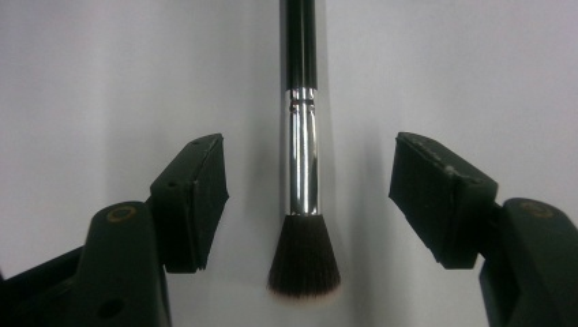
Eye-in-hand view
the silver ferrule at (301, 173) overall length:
4.7 cm.
